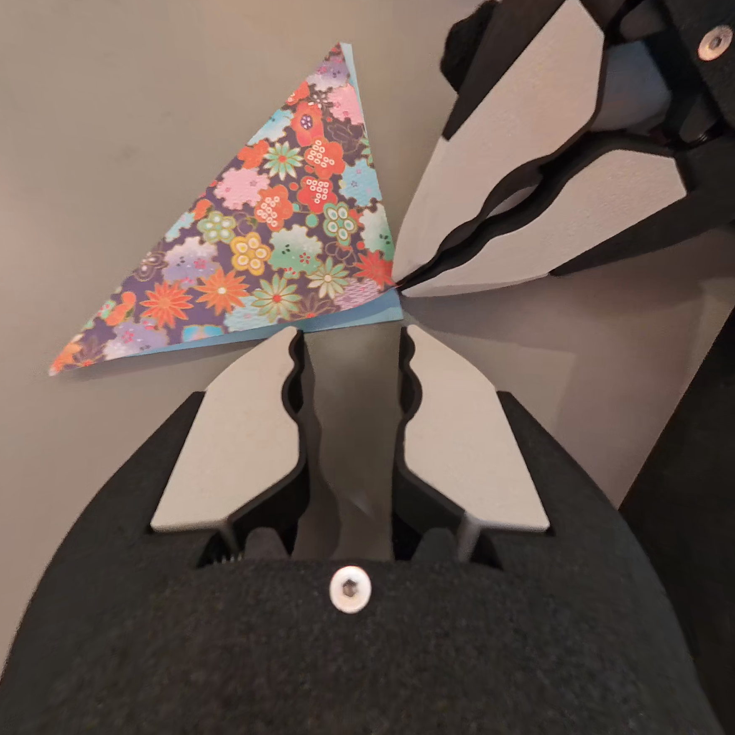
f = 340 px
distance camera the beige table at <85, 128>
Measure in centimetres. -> Approximately 15.3 centimetres.
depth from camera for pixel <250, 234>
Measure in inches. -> Approximately 6.1 inches.
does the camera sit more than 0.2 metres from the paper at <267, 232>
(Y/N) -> N.
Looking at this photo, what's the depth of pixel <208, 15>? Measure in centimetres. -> Approximately 16.9 centimetres.
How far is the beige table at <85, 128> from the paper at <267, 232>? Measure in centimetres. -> Approximately 10.3 centimetres.
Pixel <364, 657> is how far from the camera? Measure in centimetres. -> Approximately 4.4 centimetres.
